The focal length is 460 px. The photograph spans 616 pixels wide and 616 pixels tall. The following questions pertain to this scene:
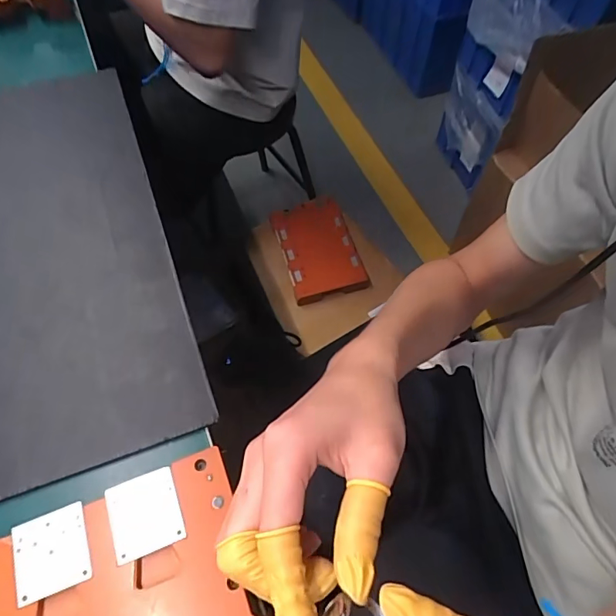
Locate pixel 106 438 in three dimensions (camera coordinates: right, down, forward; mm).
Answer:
(-160, 103, 367)

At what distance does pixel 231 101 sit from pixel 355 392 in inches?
28.18

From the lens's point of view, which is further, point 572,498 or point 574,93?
point 574,93

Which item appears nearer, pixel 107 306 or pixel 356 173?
pixel 107 306

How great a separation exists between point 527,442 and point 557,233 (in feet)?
0.694

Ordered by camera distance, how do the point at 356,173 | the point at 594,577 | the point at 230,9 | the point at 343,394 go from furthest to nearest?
the point at 356,173 → the point at 230,9 → the point at 594,577 → the point at 343,394

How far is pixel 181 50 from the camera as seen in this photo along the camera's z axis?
0.669m

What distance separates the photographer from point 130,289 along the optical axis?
0.425m

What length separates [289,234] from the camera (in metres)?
1.097

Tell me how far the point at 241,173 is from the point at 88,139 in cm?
95.6

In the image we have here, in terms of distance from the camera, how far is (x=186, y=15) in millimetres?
583

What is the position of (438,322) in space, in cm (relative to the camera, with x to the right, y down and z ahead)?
(11.1, 1.2, 39.3)

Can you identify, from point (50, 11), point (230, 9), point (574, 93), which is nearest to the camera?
point (50, 11)

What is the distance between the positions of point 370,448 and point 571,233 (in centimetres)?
25.1

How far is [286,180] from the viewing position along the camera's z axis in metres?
1.581

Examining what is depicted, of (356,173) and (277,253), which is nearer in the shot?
(277,253)

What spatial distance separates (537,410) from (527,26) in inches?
40.90

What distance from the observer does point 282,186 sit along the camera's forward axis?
1608 mm

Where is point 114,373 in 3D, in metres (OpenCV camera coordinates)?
(-0.164, 0.055, 0.391)

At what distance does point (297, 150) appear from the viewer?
1.129m

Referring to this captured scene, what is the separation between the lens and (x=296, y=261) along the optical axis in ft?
3.421

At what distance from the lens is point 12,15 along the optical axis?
0.627m

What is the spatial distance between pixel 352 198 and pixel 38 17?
74.5cm
